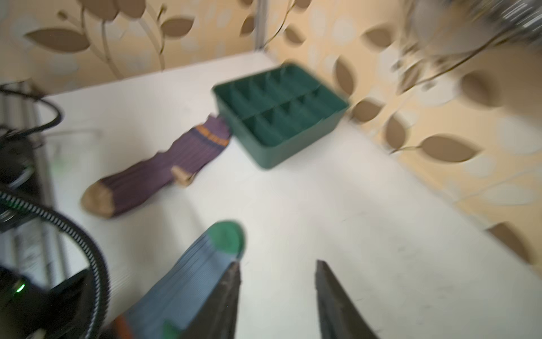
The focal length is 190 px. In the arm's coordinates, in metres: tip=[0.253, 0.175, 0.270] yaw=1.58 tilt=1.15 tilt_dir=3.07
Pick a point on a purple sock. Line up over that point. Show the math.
Purple sock: at (147, 176)
Spot straight below the gripper: (244, 310)
Offset right in the image ≈ -0.217 m
Offset up in the image ≈ 0.206 m
Image right, in the arm's axes = (cos(yaw), sin(yaw)) = (cos(1.58), sin(1.58)) = (-0.009, 1.000)
Image up, in the arm's axes = (-sin(yaw), cos(yaw)) = (-1.000, -0.009)
Move = offset right × image right + offset up × image up = -0.217 × (-0.009, 1.000) + 0.206 × (-1.000, -0.009) = (-0.204, -0.219) m
Target = tip + move = (0.253, 0.175) + (-0.204, -0.219) = (0.049, -0.044) m
Distance to move = √((-0.204)² + (-0.219)²) = 0.299 m
Lined up before the move (within 0.02 m)? 0.299 ≥ 0.02, so no
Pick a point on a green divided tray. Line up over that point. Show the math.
Green divided tray: at (279, 152)
Spot straight below the gripper: (244, 310)
Offset right in the image ≈ 0.045 m
Offset up in the image ≈ 0.258 m
Image right, in the arm's axes = (cos(yaw), sin(yaw)) = (cos(1.58), sin(1.58)) = (-0.009, 1.000)
Image up, in the arm's axes = (-sin(yaw), cos(yaw)) = (-1.000, -0.009)
Move = offset right × image right + offset up × image up = 0.045 × (-0.009, 1.000) + 0.258 × (-1.000, -0.009) = (-0.258, 0.043) m
Target = tip + move = (0.253, 0.175) + (-0.258, 0.043) = (-0.005, 0.218) m
Distance to move = √((-0.258)² + 0.043²) = 0.262 m
Lined up before the move (within 0.02 m)? 0.262 ≥ 0.02, so no
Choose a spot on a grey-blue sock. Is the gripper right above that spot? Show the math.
Grey-blue sock: at (188, 279)
Spot straight below the gripper: (244, 310)
Offset right in the image ≈ -0.095 m
Offset up in the image ≈ 0.038 m
Image right, in the arm's axes = (cos(yaw), sin(yaw)) = (cos(1.58), sin(1.58)) = (-0.009, 1.000)
Image up, in the arm's axes = (-sin(yaw), cos(yaw)) = (-1.000, -0.009)
Move = offset right × image right + offset up × image up = -0.095 × (-0.009, 1.000) + 0.038 × (-1.000, -0.009) = (-0.037, -0.095) m
Target = tip + move = (0.253, 0.175) + (-0.037, -0.095) = (0.216, 0.080) m
Distance to move = √((-0.037)² + (-0.095)²) = 0.102 m
Lined up (within 0.02 m)? 0.102 ≥ 0.02, so no
